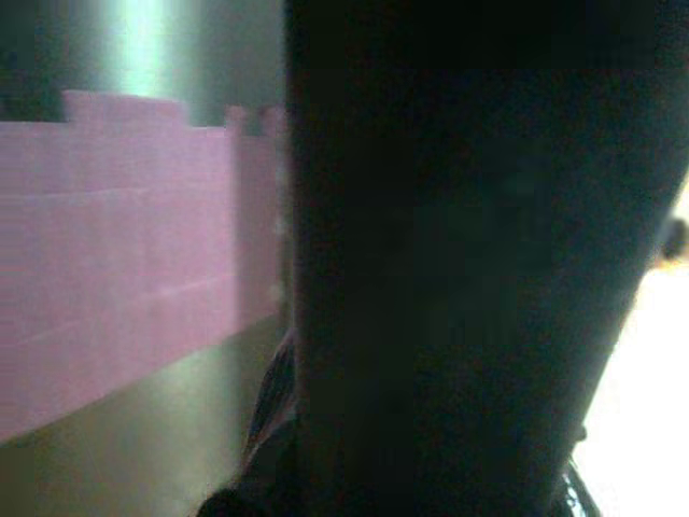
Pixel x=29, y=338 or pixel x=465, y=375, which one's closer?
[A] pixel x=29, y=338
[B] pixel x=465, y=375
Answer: [B] pixel x=465, y=375
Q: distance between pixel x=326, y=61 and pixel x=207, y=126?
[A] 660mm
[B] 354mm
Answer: [A] 660mm
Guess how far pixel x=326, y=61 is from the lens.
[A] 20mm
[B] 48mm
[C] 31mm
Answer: [B] 48mm
